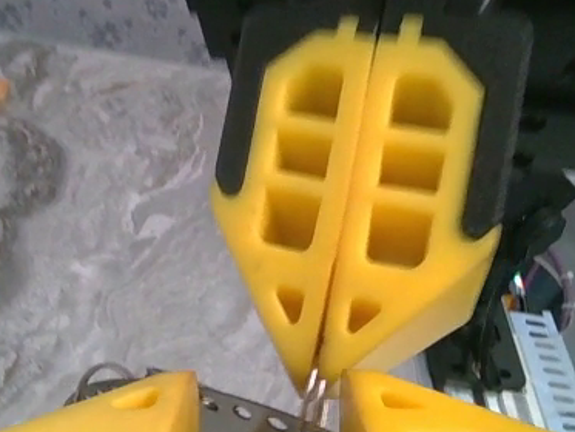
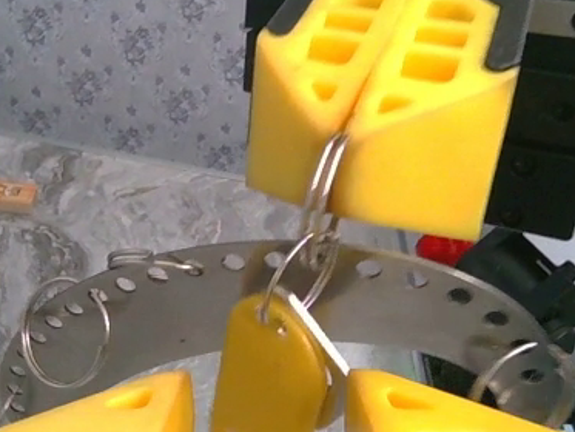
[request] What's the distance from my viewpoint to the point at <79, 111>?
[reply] Approximately 28.4in
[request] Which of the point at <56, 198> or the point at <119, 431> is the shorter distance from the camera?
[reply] The point at <119, 431>
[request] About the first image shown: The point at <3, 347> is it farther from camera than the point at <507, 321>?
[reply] No
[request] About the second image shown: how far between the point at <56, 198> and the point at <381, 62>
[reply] Approximately 20.9in
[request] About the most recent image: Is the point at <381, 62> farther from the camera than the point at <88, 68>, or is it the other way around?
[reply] The point at <88, 68>
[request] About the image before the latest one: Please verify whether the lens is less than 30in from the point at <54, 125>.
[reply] Yes
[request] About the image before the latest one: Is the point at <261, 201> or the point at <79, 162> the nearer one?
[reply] The point at <261, 201>
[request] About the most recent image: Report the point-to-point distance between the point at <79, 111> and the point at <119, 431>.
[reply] Approximately 27.8in
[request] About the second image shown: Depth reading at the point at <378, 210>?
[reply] Approximately 4.1in
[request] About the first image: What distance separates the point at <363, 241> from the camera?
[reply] Approximately 4.1in
